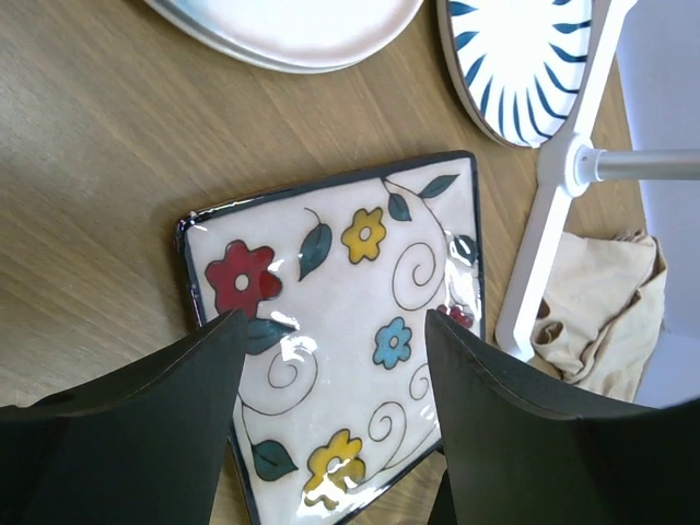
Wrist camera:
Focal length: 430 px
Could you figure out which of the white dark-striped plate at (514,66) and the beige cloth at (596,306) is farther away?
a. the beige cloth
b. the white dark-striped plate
a. the beige cloth
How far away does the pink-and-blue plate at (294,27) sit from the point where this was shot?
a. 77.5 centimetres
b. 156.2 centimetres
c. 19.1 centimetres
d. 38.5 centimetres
c. 19.1 centimetres
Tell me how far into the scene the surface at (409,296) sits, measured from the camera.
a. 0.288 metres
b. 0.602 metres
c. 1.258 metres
a. 0.288 metres
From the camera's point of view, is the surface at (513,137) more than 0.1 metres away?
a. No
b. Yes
b. Yes
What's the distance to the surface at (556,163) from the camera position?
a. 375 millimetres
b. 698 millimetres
a. 375 millimetres
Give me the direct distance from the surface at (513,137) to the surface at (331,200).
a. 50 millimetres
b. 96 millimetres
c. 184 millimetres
c. 184 millimetres
